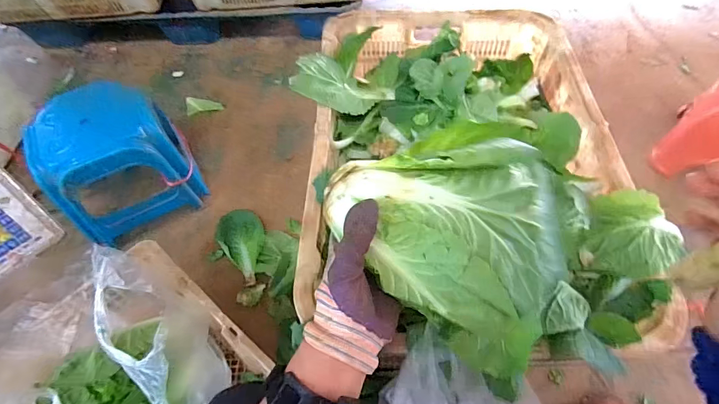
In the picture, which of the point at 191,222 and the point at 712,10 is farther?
the point at 712,10

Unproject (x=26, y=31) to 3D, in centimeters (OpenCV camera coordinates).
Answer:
(-112.8, -57.8, 130.8)

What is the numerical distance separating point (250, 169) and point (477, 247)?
0.820 meters

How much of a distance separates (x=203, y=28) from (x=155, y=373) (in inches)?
47.38

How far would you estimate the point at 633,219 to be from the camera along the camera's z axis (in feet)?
1.642

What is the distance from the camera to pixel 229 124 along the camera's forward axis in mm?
1127

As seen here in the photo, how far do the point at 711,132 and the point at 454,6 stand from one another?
93.9cm

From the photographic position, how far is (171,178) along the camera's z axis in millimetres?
869

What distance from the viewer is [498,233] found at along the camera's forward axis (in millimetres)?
331

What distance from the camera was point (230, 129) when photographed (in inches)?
44.12

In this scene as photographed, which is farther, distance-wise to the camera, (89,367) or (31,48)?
(31,48)

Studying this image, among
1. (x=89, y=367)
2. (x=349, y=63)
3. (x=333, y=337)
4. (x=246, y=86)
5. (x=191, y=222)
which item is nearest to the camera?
(x=333, y=337)

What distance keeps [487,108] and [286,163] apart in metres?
0.587

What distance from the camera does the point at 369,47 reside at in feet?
2.785

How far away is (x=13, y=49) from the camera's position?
1.269 metres

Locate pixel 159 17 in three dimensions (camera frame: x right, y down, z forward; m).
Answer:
(-0.651, -0.601, 1.247)

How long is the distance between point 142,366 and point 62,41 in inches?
52.85

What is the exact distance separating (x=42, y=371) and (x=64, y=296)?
0.345ft

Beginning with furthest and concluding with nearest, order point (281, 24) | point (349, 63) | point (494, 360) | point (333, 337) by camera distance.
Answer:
point (281, 24) > point (349, 63) > point (494, 360) > point (333, 337)

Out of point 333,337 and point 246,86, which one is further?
point 246,86

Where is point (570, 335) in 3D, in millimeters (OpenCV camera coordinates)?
(231, 145, 417)

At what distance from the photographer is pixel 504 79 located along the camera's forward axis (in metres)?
0.764

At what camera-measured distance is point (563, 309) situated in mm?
441
